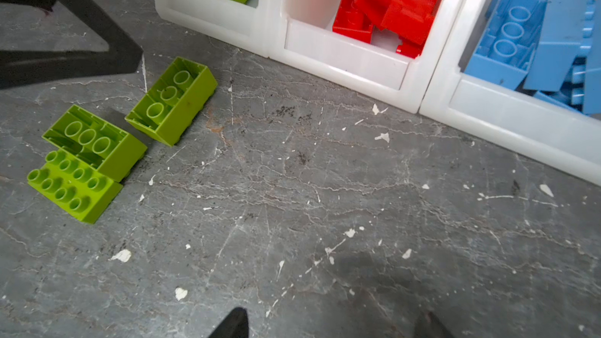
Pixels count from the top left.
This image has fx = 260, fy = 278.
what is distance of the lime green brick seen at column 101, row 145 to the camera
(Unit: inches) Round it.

8 inches

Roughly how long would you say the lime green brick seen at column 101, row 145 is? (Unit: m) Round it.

0.07 meters

